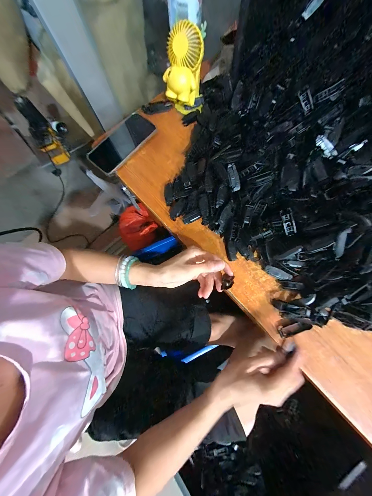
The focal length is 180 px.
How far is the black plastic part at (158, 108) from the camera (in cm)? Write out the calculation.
Edge pixels: (141, 110), (172, 104)
Actual span: about 7.8 cm
Apparent span = sqrt((172 - 141)^2 + (110 - 104)^2) = 32 px
Distance = focal length * actual span / apparent span = 180 * 7.8 / 32 = 43.9 cm
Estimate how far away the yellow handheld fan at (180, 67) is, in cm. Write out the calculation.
Edge pixels: (184, 19), (182, 114)
Actual span: about 20.2 cm
Apparent span = sqrt((184 - 182)^2 + (114 - 19)^2) = 95 px
Distance = focal length * actual span / apparent span = 180 * 20.2 / 95 = 38.3 cm
